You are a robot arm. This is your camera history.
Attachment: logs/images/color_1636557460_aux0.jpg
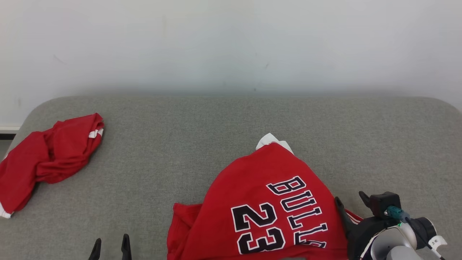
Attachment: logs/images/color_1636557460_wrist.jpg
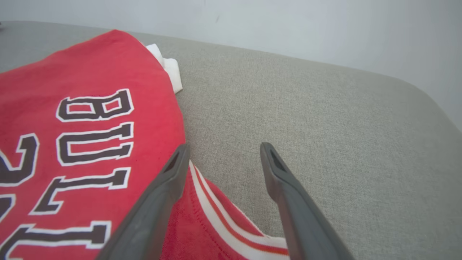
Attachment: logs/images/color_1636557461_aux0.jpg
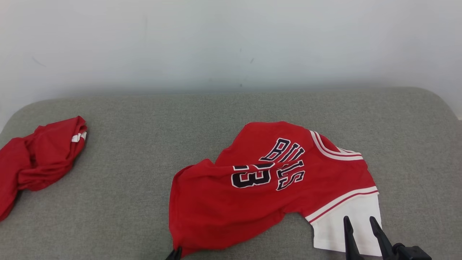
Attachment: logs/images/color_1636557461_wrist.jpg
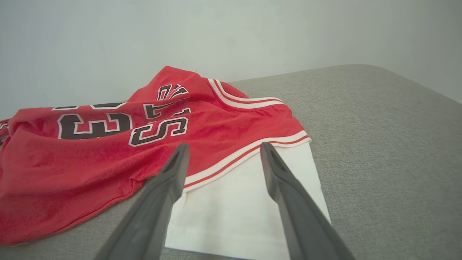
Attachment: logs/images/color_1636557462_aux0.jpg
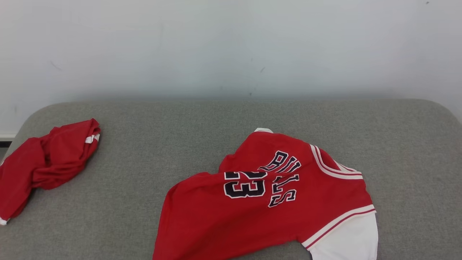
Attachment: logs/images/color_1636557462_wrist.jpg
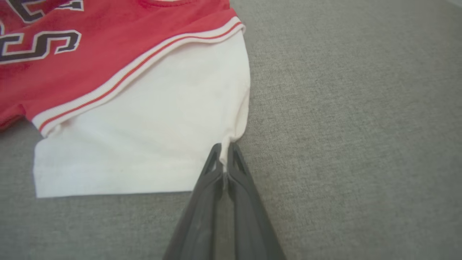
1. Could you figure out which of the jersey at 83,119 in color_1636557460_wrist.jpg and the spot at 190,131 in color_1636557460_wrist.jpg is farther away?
the spot at 190,131 in color_1636557460_wrist.jpg
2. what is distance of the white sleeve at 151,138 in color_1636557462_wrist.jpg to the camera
~11.2cm
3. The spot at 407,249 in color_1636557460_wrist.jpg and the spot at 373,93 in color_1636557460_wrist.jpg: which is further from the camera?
the spot at 373,93 in color_1636557460_wrist.jpg
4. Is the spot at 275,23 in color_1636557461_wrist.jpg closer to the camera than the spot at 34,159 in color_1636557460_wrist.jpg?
no
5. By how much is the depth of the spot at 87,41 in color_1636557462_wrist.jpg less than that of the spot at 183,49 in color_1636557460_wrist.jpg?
15.1cm
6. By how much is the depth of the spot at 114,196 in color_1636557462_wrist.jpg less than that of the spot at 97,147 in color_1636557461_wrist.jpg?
9.5cm
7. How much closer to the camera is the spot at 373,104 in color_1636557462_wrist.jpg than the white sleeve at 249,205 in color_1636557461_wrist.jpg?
5.5cm
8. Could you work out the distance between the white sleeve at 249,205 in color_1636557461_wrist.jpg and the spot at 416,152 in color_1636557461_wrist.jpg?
~18.7cm
